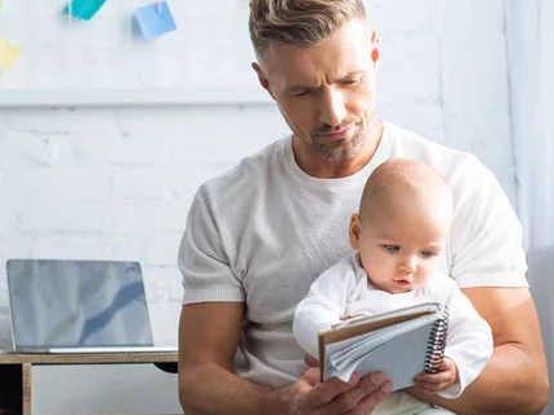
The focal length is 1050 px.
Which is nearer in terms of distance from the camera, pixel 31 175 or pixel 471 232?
pixel 471 232

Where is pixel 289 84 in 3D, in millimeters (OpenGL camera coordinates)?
(20, 191, -1630)

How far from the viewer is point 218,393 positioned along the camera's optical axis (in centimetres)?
162

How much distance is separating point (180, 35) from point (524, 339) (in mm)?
1489

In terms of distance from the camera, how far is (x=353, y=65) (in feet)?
5.27

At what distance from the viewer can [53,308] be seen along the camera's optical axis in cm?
245

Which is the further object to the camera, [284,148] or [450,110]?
[450,110]

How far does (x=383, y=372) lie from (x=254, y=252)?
0.48 metres

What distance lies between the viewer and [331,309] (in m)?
1.43

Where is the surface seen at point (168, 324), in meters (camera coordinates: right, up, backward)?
(-0.28, -0.30, -2.72)

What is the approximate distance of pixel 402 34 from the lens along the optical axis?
2.81 metres

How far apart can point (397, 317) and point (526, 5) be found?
171 centimetres

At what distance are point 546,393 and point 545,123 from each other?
1.01 meters

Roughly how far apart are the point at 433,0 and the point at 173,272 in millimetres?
1012

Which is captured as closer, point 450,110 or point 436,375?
point 436,375

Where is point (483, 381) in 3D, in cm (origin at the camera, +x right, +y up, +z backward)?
(29, -25, -148)

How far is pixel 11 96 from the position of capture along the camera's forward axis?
271cm

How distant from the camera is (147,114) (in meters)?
2.75

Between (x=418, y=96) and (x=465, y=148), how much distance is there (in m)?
0.19

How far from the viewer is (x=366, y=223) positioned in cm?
148

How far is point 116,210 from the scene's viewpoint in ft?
8.94

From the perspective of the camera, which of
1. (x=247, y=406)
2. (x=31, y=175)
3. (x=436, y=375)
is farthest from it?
(x=31, y=175)

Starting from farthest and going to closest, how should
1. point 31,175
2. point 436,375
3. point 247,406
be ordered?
point 31,175 > point 247,406 > point 436,375
